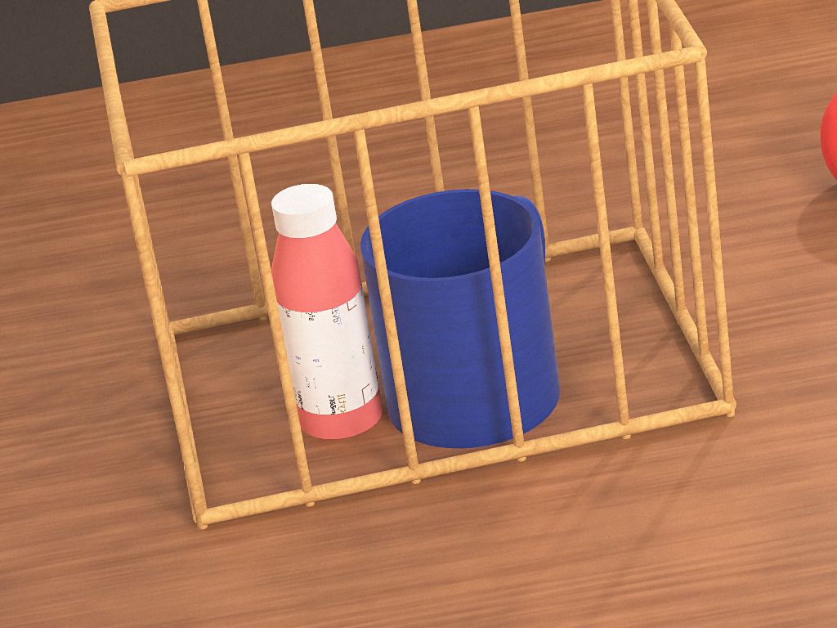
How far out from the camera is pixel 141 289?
148.3cm

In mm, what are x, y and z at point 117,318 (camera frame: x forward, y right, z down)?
(1459, -166, 2)

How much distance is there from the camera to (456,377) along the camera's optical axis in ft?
4.22

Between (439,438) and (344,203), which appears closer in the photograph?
(439,438)

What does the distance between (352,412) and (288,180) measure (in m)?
0.28

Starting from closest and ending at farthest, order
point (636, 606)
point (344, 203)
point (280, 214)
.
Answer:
point (636, 606) → point (280, 214) → point (344, 203)

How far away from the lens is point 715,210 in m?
1.24

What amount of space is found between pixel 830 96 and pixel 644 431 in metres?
0.36

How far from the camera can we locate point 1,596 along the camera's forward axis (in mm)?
1254

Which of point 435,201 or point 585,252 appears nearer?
point 435,201

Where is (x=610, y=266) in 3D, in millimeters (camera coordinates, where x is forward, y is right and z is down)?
(1245, 91, -23)

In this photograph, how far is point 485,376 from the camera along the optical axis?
1.29 meters

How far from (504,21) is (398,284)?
0.49 m

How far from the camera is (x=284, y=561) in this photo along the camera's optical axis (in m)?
1.25

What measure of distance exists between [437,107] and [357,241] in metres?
0.32

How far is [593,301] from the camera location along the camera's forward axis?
1.41m

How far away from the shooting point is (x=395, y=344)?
4.086 feet

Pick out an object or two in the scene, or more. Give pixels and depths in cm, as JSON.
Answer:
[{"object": "mug", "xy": [463, 316], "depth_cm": 126.7}]
